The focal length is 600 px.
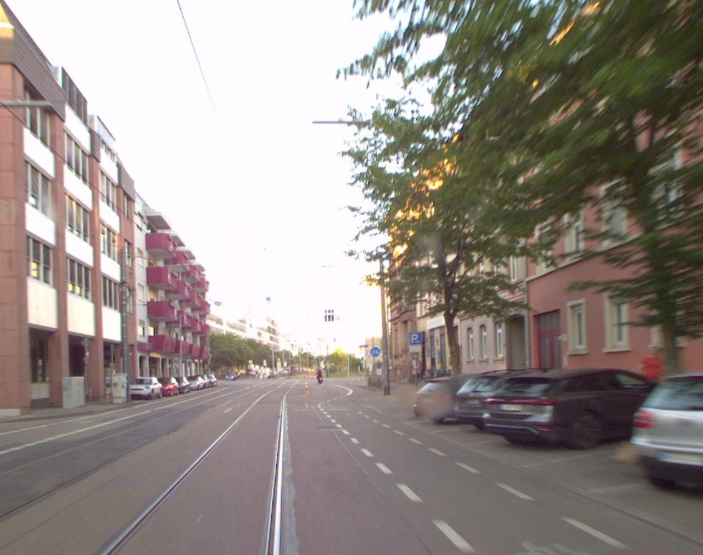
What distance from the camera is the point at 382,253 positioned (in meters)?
19.4

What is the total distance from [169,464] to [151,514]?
11.3 feet

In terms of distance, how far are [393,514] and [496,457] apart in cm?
504

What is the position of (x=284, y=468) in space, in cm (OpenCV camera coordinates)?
(-106, 291, 898)

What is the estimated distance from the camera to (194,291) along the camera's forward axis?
67.5 metres

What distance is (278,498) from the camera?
6.70m

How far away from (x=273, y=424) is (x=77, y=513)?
1110cm

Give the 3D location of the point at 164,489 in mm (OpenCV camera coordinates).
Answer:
(-2424, 2690, 7276)

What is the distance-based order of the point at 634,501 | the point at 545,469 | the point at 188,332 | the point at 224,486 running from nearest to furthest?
1. the point at 634,501
2. the point at 224,486
3. the point at 545,469
4. the point at 188,332

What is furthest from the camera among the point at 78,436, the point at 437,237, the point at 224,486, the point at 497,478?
the point at 437,237

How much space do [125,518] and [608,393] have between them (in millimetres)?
9408

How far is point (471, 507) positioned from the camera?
6.61 m

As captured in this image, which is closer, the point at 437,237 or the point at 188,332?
the point at 437,237

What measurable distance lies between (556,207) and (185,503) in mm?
7172

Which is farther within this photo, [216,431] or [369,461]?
[216,431]

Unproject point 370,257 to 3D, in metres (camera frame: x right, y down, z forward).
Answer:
(0.49, -0.55, 19.65)

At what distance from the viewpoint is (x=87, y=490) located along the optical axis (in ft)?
24.3

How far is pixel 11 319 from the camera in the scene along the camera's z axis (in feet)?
77.6

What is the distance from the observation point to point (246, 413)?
2188 centimetres

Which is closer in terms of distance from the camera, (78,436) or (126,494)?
(126,494)

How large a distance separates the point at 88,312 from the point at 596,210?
29.6 metres

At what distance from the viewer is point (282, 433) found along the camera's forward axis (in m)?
14.9

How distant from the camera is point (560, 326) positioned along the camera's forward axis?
24.5 metres
